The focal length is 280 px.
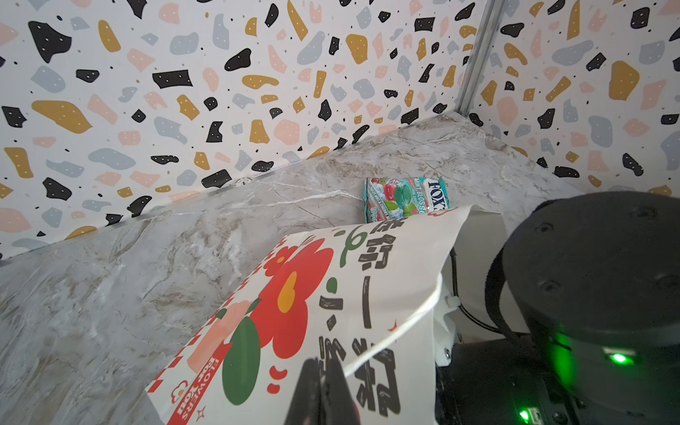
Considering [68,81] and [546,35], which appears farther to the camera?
[546,35]

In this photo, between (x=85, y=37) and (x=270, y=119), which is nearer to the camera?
(x=85, y=37)

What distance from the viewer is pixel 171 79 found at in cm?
43.1

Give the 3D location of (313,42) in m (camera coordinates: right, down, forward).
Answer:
(-0.049, -0.288, 0.509)

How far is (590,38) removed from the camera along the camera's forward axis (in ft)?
1.758

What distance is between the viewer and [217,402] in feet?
0.605

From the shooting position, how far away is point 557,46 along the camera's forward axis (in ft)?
1.897

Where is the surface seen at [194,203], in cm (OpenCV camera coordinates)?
(-28.6, -1.5, 52.5)

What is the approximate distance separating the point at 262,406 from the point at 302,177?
1.497 feet

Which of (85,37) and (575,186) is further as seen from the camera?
(575,186)

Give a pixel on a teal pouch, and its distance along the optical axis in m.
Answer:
(404,197), 0.485 m

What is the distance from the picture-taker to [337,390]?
0.245ft

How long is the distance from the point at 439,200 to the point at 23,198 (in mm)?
684

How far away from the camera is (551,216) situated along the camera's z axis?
0.115 metres

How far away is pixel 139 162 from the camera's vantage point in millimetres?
476

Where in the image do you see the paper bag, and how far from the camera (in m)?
(311, 285), 0.197 m

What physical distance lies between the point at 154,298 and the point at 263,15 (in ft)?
1.461

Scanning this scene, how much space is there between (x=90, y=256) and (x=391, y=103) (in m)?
0.672

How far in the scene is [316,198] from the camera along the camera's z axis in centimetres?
53.7
